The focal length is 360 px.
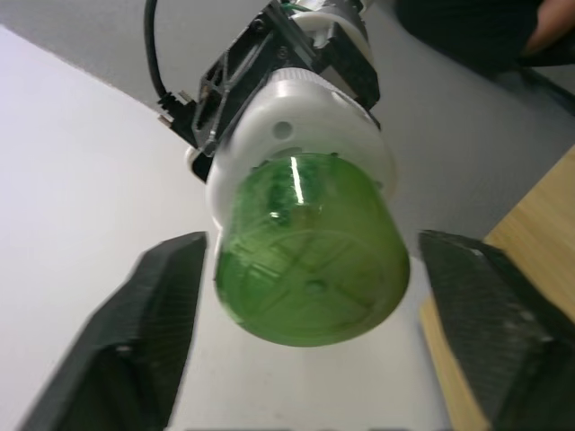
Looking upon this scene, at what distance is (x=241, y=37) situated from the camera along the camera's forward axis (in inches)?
5.67

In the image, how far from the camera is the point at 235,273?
0.086 metres

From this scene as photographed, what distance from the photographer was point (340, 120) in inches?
3.94

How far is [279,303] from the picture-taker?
88 mm

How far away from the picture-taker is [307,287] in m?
0.085

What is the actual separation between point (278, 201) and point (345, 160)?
0.027m

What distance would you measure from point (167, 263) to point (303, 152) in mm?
48

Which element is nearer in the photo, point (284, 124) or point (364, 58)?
point (284, 124)

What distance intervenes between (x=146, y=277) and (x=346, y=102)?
2.88 inches

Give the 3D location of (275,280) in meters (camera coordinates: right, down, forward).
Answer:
(-0.002, 0.016, 0.085)

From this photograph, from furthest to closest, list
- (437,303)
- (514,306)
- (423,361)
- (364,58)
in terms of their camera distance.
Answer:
(423,361) > (364,58) > (437,303) > (514,306)

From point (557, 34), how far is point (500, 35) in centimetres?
13.2

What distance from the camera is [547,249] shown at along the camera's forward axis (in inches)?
14.35

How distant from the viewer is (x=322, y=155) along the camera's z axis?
0.098 m

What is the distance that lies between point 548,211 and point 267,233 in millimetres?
430

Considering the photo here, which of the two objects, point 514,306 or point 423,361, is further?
point 423,361

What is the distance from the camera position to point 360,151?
0.342ft

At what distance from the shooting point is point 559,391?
0.061 m

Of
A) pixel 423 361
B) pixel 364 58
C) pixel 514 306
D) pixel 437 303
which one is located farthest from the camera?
pixel 423 361

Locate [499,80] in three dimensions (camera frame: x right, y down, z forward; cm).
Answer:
(52.6, -32.8, 85.6)

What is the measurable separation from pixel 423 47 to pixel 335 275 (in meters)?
0.934

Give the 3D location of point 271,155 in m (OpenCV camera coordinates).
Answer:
(-0.004, -0.017, 0.103)

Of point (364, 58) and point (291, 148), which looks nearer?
point (291, 148)
